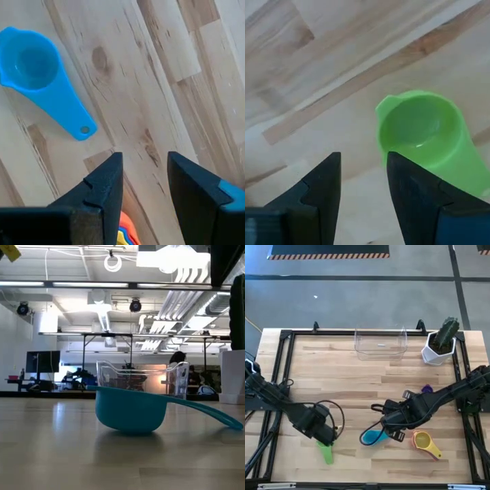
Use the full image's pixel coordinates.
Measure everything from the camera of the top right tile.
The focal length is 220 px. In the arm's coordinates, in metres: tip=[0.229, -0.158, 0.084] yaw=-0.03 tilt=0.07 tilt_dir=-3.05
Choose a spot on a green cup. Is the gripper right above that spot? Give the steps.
Green cup: at (431, 138)
Going straight down, the gripper lands at: (365, 107)
Error right in the image ≈ 0.058 m
Error up in the image ≈ -0.023 m
Image right, in the arm's axes = (cos(yaw), sin(yaw)) = (cos(-0.03), sin(-0.03)) = (1.000, -0.030)
Image up, in the arm's axes = (-sin(yaw), cos(yaw)) = (0.030, 1.000)
Move = error right × image right + error up × image up = 0.058 × (1.000, -0.030) + (-0.023) × (0.030, 1.000) = (0.057, -0.025) m
Goal = tip + move = (0.229, -0.158) + (0.057, -0.025) = (0.286, -0.183) m
Distance to move = √(0.057² + (-0.025)²) = 0.062 m
Lined up (within 0.02 m)? 0.062 ≥ 0.02, so no
